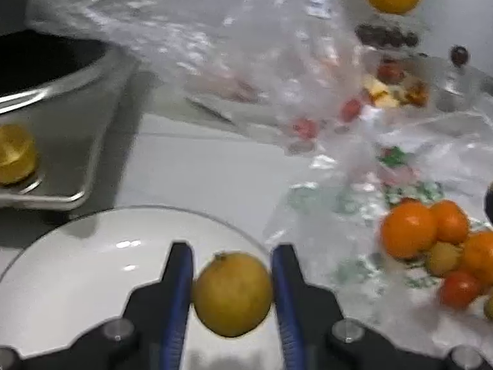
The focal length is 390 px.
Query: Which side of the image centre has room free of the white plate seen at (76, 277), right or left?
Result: right
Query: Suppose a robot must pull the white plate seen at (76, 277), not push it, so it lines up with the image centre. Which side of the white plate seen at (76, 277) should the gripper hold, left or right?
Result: right
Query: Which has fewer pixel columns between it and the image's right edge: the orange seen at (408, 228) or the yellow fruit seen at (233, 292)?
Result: the orange
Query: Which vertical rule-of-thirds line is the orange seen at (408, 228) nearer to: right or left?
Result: right
